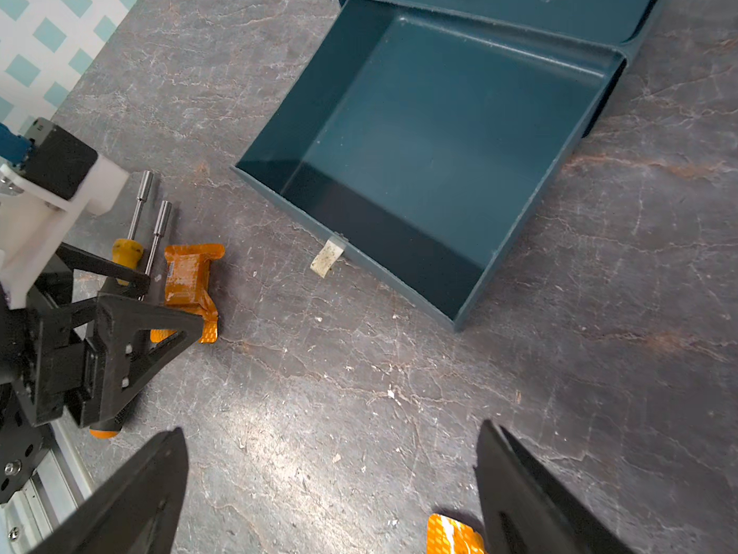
[request] Q: in the gripper's frame, how should the end effector translate to align with the orange cookie located at x=456, y=552, in cm?
[reply] right: 7.1cm, then down: 13.3cm
[request] how much further does the gripper need to advance to be level with the orange cookie located at x=456, y=552
In cm, please.
[reply] 4.4cm
